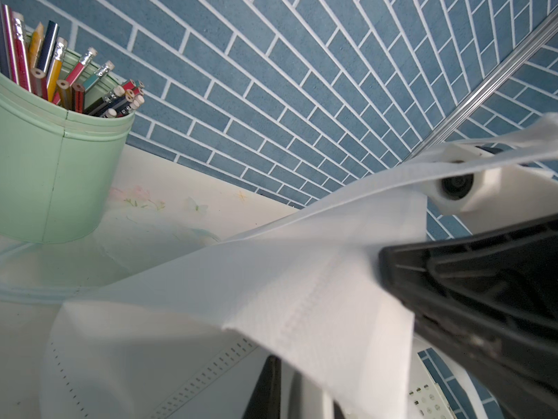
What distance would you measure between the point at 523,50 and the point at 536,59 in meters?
0.042

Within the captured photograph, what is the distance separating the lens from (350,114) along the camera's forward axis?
601mm

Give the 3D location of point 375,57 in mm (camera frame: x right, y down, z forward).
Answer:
(213, -311, 523)

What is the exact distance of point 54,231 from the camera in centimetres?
25.8

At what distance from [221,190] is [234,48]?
0.834ft

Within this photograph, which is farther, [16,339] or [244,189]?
[244,189]

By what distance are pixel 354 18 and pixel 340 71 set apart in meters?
0.085

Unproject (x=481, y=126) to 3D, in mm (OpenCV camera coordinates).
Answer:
(599, -229, 674)

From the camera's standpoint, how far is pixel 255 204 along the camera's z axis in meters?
0.589

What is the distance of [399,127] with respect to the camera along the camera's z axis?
2.256 feet

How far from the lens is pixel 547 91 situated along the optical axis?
582 millimetres

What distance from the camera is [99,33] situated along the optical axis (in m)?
0.369

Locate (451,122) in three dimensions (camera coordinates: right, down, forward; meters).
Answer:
(0.537, -0.251, 0.715)

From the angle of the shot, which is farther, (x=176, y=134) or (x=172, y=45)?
(x=176, y=134)

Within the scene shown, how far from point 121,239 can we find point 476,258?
36.8 centimetres

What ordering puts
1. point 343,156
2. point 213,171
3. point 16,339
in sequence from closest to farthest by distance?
point 16,339
point 213,171
point 343,156

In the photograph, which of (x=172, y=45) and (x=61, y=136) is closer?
(x=61, y=136)

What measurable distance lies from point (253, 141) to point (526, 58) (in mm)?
773

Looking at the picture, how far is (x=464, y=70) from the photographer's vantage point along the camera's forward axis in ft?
2.064

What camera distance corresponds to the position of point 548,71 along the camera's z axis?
1.935 ft

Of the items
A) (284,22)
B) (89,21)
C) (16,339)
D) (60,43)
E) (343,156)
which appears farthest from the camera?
(343,156)

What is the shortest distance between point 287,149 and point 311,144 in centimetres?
6.7

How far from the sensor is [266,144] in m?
0.579
